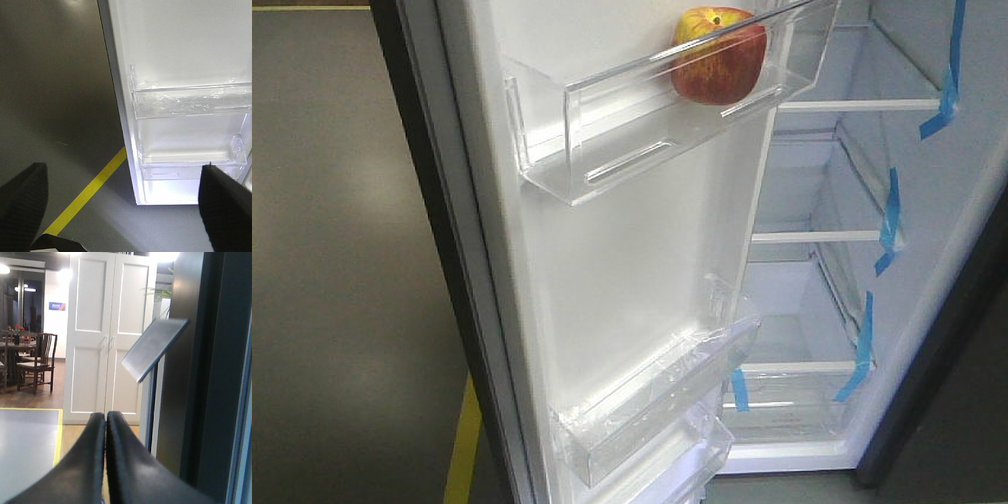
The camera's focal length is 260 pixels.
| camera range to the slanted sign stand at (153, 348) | 0.76 m |
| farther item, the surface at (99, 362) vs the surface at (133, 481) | The surface at (99, 362) |
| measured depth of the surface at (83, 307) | 2.61 m |
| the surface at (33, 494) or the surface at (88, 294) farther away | The surface at (88, 294) |
